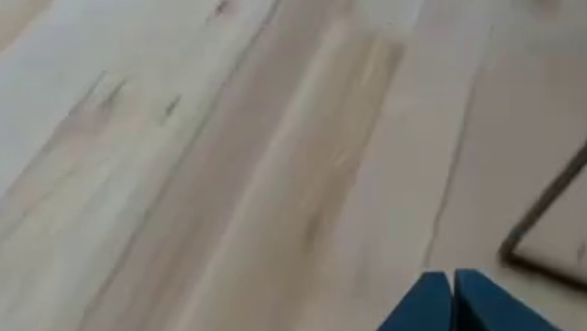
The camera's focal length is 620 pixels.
Measured from the camera, the spot at [192, 71] is 326mm away.
The spot at [200, 202] lies at roughly 284mm from the camera.
In camera coordinates, the spot at [310, 322] has a depth of 258mm.
The camera's distance to the spot at [293, 33] comes out to 353mm.
